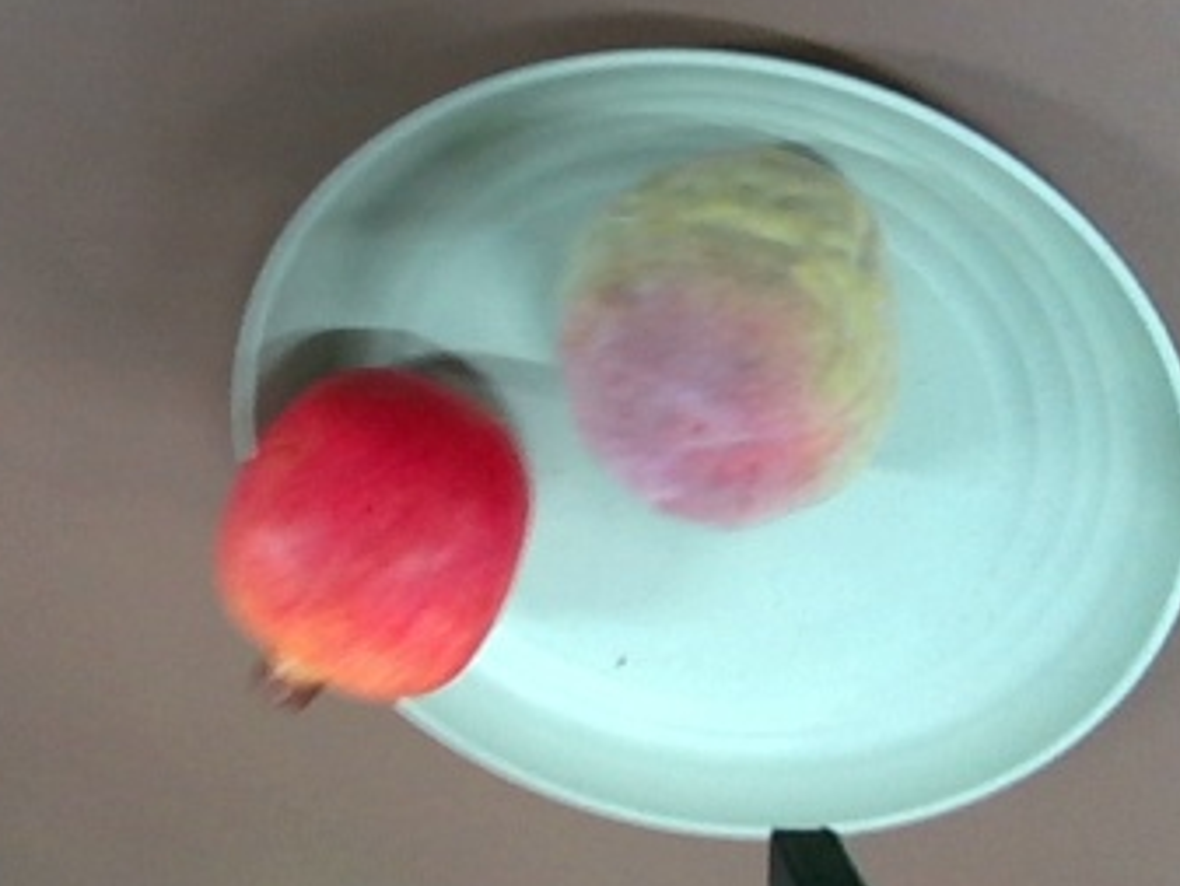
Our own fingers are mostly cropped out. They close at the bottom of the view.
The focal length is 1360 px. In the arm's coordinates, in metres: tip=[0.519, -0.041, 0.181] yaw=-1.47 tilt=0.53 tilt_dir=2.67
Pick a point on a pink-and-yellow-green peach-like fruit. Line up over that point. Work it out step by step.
Pink-and-yellow-green peach-like fruit: at (726, 313)
Where the gripper would land: (593, 331)
Gap right in the image ≈ 0.026 m
Gap up in the image ≈ 0.009 m
Image right, in the arm's axes = (cos(yaw), sin(yaw)) = (cos(-1.47), sin(-1.47)) = (0.101, -0.995)
Image up, in the arm's axes = (-sin(yaw), cos(yaw)) = (0.995, 0.101)
Move = gap right · image right + gap up · image up = 0.026 · (0.101, -0.995) + 0.009 · (0.995, 0.101) = (0.012, -0.025) m
Goal = tip + move = (0.519, -0.041) + (0.012, -0.025) = (0.531, -0.066) m
Distance to move = √(0.012² + (-0.025)²) = 0.028 m
Lined up before moving (within 0.02 m)? 0.028 ≥ 0.02, so no
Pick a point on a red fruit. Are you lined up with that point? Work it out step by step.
Red fruit: at (376, 513)
Where the gripper would land: (593, 331)
Gap right in the image ≈ -0.045 m
Gap up in the image ≈ -0.050 m
Image right, in the arm's axes = (cos(yaw), sin(yaw)) = (cos(-1.47), sin(-1.47)) = (0.101, -0.995)
Image up, in the arm's axes = (-sin(yaw), cos(yaw)) = (0.995, 0.101)
Move = gap right · image right + gap up · image up = -0.045 · (0.101, -0.995) + (-0.050) · (0.995, 0.101) = (-0.054, 0.040) m
Goal = tip + move = (0.519, -0.041) + (-0.054, 0.040) = (0.465, -0.001) m
Distance to move = √((-0.054)² + 0.040²) = 0.067 m
Lined up (within 0.02 m)? 0.067 ≥ 0.02, so no
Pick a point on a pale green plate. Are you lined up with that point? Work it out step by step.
Pale green plate: at (859, 663)
Where the gripper would land: (593, 331)
Gap right in the image ≈ 0.065 m
Gap up in the image ≈ -0.119 m
Image right, in the arm's axes = (cos(yaw), sin(yaw)) = (cos(-1.47), sin(-1.47)) = (0.101, -0.995)
Image up, in the arm's axes = (-sin(yaw), cos(yaw)) = (0.995, 0.101)
Move = gap right · image right + gap up · image up = 0.065 · (0.101, -0.995) + (-0.119) · (0.995, 0.101) = (-0.112, -0.077) m
Goal = tip + move = (0.519, -0.041) + (-0.112, -0.077) = (0.407, -0.118) m
Distance to move = √((-0.112)² + (-0.077)²) = 0.136 m
Lined up (within 0.02 m)? 0.136 ≥ 0.02, so no
